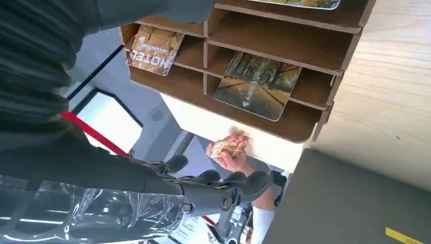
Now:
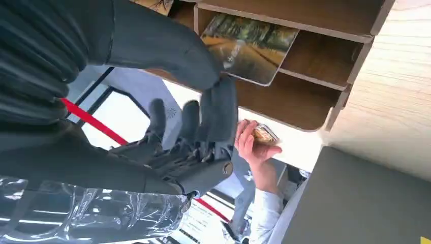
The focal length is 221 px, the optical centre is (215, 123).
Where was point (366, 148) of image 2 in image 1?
[342, 150]
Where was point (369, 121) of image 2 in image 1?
[344, 126]
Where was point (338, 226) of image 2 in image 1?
[316, 220]
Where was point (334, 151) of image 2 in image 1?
[314, 152]
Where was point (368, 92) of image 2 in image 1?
[342, 101]
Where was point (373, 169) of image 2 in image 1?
[348, 169]
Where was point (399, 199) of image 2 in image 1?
[369, 195]
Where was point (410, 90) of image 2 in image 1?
[376, 100]
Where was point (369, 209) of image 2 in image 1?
[343, 204]
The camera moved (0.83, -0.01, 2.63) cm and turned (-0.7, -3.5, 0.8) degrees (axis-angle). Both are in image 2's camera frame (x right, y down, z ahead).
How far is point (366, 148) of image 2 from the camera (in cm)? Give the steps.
In image 1: (342, 150)
Lens distortion: small
With the camera's turn undone = (342, 150) rotated by (0.7, 3.5, -0.8) degrees = (361, 146)
Shift in x = 361 - 366 = -5 px, too small to triangulate
Depth by eye ≈ 35.5 cm
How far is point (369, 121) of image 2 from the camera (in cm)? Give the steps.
In image 1: (344, 126)
Lens distortion: small
With the camera's turn undone = (344, 126) rotated by (0.7, 3.5, -0.8) degrees = (363, 121)
Shift in x = 363 - 369 = -6 px, too small to triangulate
Depth by eye ≈ 30.2 cm
